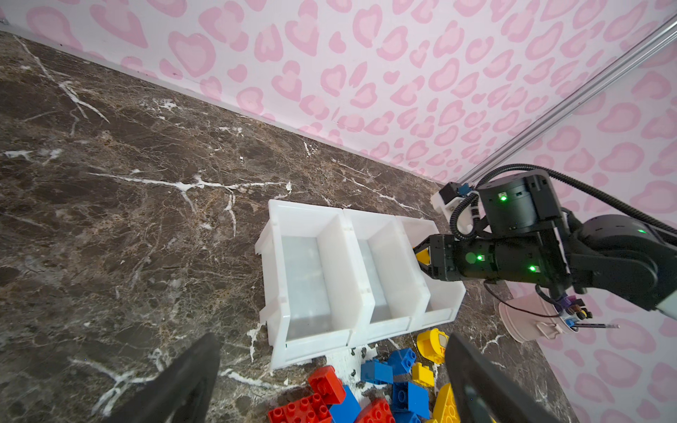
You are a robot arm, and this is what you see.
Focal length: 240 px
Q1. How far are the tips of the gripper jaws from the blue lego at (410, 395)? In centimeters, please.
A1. 31 centimeters

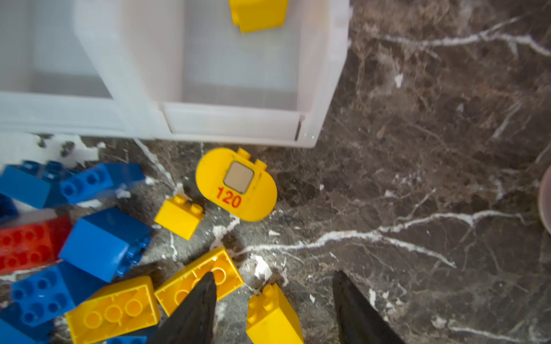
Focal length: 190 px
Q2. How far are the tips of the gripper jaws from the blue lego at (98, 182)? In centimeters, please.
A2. 13 centimeters

